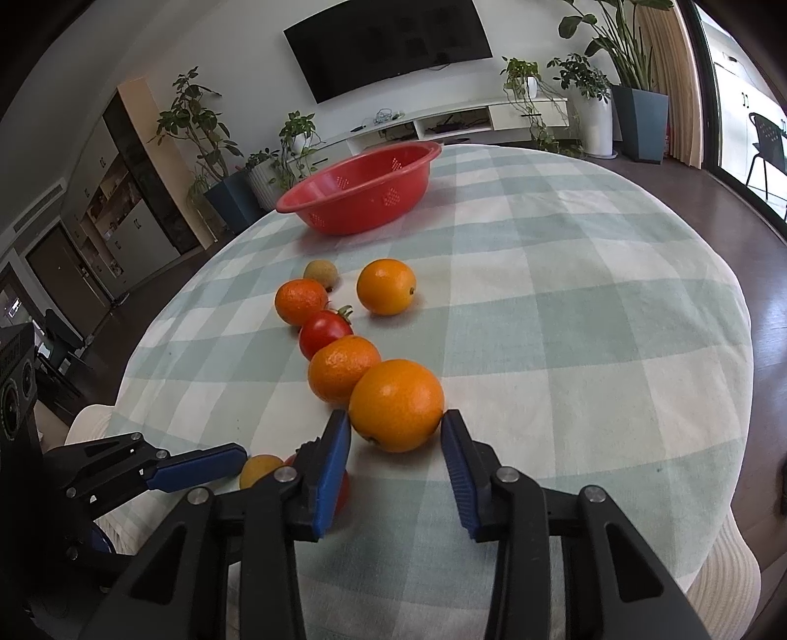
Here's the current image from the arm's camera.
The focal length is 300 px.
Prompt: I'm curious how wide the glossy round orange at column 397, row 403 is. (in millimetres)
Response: 37 millimetres

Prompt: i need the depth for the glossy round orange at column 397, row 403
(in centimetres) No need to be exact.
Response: 11 centimetres

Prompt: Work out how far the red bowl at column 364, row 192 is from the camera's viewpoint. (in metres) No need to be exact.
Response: 0.24 metres

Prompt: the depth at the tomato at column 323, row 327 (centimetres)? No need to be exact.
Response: 17 centimetres

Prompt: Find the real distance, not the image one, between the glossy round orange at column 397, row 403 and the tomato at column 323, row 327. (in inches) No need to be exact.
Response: 3 inches

